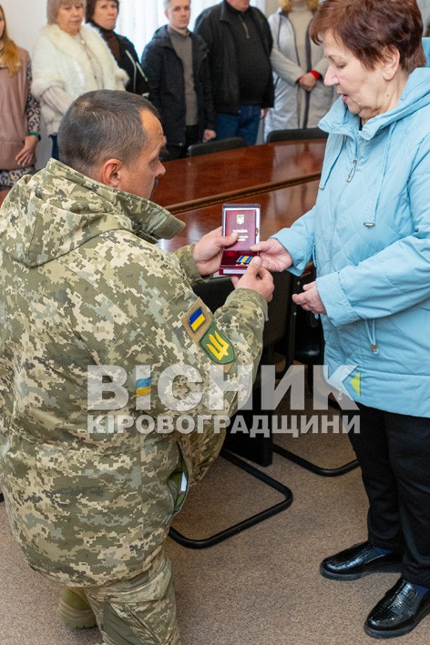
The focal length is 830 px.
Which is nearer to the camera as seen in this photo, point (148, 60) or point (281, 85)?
point (148, 60)

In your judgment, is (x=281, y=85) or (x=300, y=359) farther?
(x=281, y=85)

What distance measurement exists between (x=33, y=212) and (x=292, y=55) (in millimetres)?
4911

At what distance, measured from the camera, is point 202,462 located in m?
1.96

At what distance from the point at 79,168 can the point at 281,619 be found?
52.4 inches

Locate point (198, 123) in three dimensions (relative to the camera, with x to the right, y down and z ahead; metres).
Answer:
(-0.11, -1.33, 5.44)

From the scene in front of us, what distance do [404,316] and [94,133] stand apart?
2.66 feet

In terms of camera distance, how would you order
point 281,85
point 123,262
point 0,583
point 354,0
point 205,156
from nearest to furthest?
point 123,262 < point 354,0 < point 0,583 < point 205,156 < point 281,85

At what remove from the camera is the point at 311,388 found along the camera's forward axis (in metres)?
3.58

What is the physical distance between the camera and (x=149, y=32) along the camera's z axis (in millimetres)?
5822

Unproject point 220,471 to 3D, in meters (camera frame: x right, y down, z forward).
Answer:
(0.02, 0.52, 2.93)

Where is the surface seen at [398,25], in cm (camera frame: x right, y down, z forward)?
(39, -63, 171)

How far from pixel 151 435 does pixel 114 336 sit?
0.29 meters

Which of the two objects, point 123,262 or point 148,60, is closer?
point 123,262

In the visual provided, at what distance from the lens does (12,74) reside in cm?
454

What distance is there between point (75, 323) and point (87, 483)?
1.13 ft

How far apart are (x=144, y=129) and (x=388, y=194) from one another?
573 mm

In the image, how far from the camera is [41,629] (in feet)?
7.11

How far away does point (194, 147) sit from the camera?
4428mm

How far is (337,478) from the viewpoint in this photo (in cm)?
290

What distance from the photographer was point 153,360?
59.3 inches

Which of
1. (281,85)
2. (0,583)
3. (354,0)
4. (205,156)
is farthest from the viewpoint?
(281,85)

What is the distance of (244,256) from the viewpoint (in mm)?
2139
